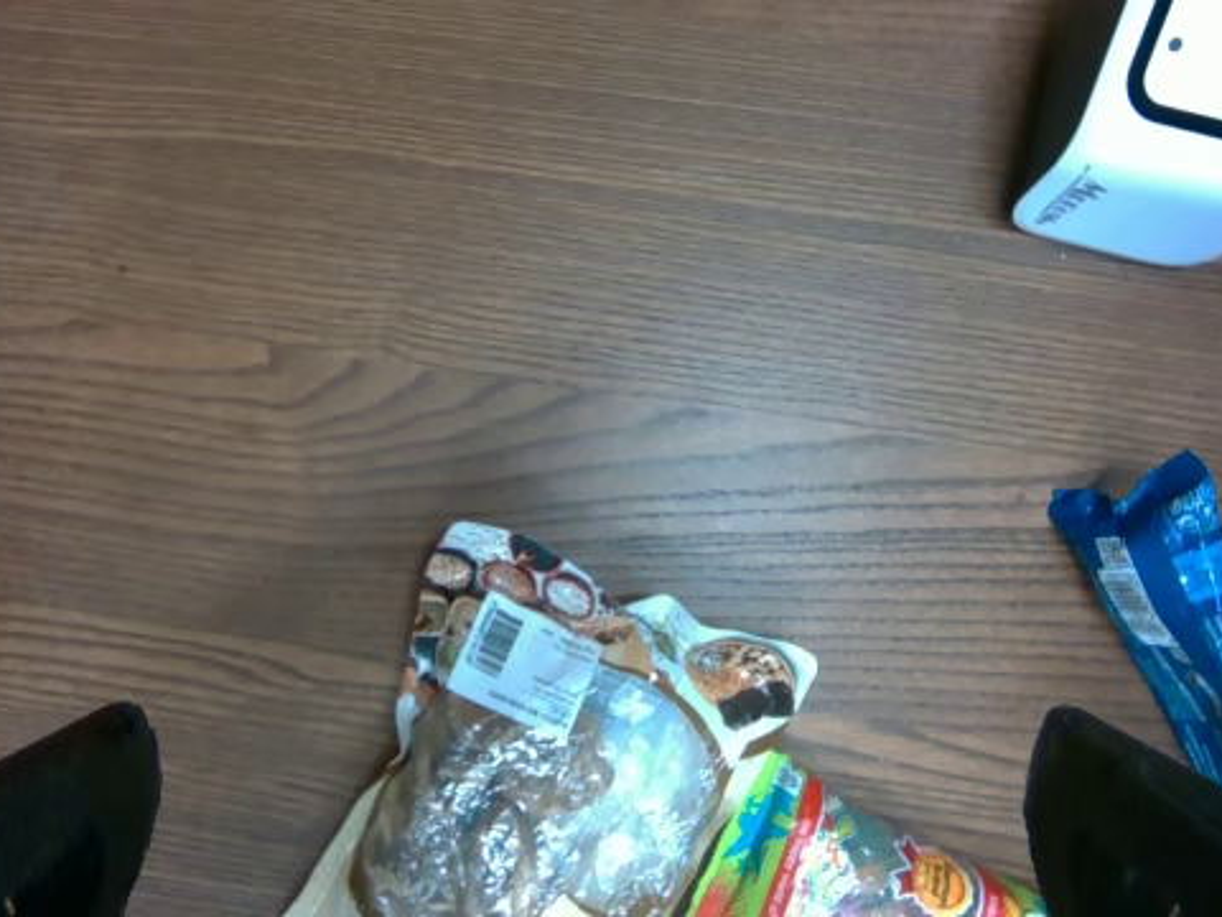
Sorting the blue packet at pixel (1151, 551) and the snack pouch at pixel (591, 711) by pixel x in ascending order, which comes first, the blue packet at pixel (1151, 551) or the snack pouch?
the snack pouch

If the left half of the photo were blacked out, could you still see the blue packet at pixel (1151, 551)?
yes

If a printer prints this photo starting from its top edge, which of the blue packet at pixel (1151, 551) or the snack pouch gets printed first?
the blue packet

